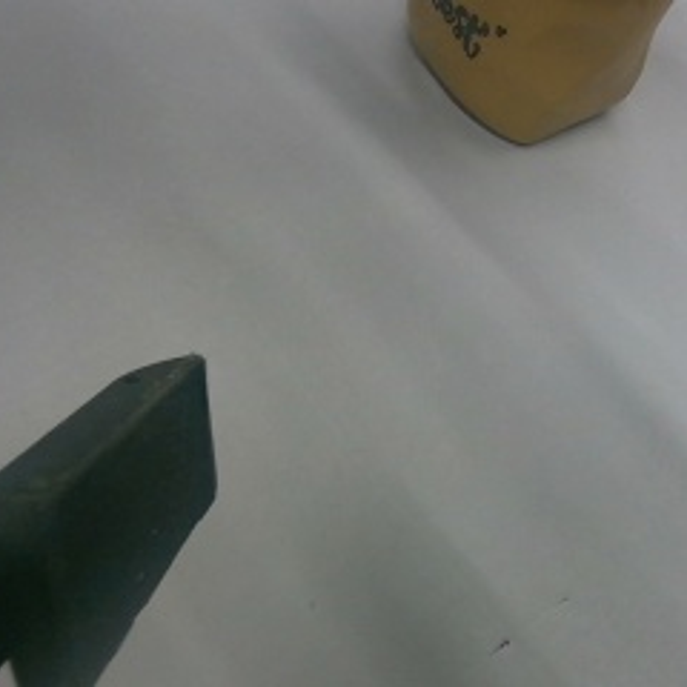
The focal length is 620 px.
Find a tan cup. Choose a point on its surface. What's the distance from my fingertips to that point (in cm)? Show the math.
Where the fingertips would meet: pixel (477, 378), depth ≈ 11.2 cm
Tan cup: pixel (536, 61), depth ≈ 18.0 cm
Forward = object depth − fingertip depth = 18.0 − 11.2 = 6.8 cm
Right of the fingertips ≈ 2.3 cm
Down from the fingertips ≈ -8.8 cm
Straight-line distance = √(forward² + right² + down²) = √(6.8² + 2.3² + (-8.8)²) = 11.4 cm
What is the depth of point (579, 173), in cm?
20.9
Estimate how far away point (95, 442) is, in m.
0.069
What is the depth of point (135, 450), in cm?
7.5
